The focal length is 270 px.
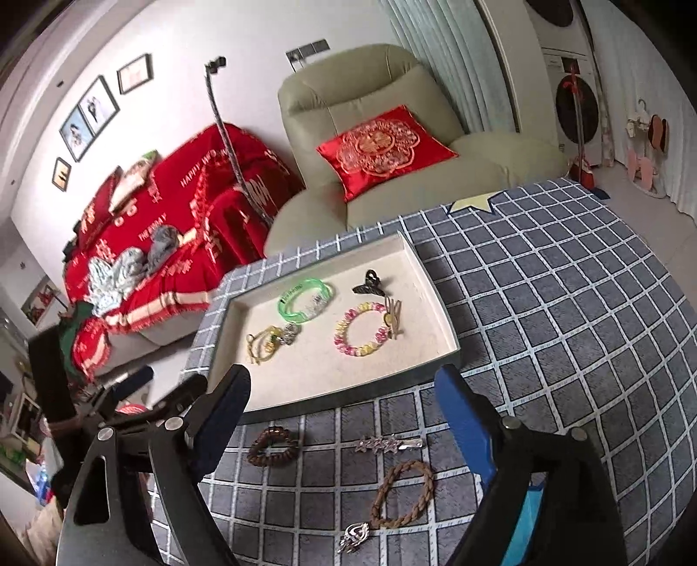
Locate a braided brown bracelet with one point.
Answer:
(402, 487)

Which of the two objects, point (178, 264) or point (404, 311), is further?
point (178, 264)

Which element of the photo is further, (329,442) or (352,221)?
(352,221)

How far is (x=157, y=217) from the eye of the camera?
1370mm

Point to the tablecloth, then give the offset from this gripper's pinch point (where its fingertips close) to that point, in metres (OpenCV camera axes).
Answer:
(566, 313), offset (0.231, -0.020, 0.074)

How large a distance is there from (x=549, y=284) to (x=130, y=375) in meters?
0.461

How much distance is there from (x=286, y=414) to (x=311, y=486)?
0.261ft

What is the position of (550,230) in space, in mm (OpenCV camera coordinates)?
(295, -94, 284)

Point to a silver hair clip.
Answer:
[387,444]

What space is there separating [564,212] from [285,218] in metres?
0.727

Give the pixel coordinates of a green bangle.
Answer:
(304,300)

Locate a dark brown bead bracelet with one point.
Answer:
[272,446]

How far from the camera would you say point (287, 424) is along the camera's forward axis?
0.255 metres

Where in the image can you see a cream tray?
(429, 300)

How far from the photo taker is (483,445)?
64 millimetres

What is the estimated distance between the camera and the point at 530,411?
16.7 cm

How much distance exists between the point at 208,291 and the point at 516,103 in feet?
5.010

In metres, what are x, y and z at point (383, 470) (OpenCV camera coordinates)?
(0.035, 0.144, 0.188)

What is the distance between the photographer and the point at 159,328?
117.9 centimetres

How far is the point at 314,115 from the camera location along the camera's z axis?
39.51 inches

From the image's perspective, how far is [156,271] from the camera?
3.892 ft

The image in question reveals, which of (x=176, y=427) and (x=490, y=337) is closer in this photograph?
(x=176, y=427)

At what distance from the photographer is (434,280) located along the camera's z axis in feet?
1.034
